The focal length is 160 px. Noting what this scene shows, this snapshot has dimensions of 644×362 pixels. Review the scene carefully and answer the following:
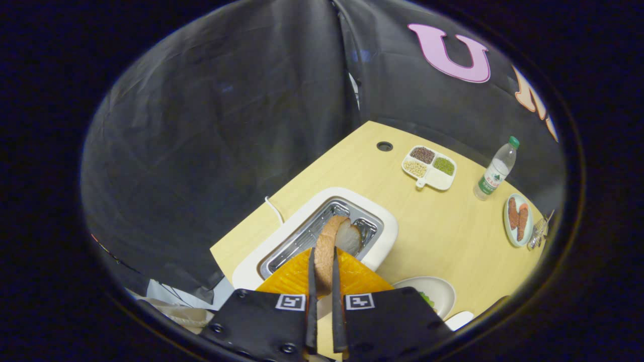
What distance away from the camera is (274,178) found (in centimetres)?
70.3

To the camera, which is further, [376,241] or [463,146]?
[463,146]

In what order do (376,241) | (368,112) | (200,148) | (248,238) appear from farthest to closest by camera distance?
(368,112), (200,148), (248,238), (376,241)

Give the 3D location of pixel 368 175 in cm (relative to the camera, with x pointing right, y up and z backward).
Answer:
(11.4, 3.9, -44.2)

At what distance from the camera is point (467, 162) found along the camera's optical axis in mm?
402

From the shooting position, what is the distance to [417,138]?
1.715ft

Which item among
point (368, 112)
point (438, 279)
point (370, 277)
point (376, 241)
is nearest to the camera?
point (370, 277)

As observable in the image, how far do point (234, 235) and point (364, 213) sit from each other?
0.364 metres

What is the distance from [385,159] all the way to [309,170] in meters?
0.235

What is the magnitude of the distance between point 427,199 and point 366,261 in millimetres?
308

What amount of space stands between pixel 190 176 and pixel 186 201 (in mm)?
119

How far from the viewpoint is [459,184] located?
1.186 feet

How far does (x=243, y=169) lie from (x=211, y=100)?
1.085 feet

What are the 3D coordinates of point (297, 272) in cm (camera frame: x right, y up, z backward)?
(-2.0, -6.6, -9.6)

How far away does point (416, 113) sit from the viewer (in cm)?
52.7

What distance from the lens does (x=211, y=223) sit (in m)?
0.579

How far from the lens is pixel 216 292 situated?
75.8cm

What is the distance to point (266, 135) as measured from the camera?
1.868ft

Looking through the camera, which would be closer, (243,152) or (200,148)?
(200,148)

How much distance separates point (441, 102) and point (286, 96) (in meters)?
0.583

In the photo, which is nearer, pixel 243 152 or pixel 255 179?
pixel 243 152

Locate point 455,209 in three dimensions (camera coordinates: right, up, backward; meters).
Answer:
(0.327, -0.064, -0.321)

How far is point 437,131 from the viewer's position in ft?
1.698
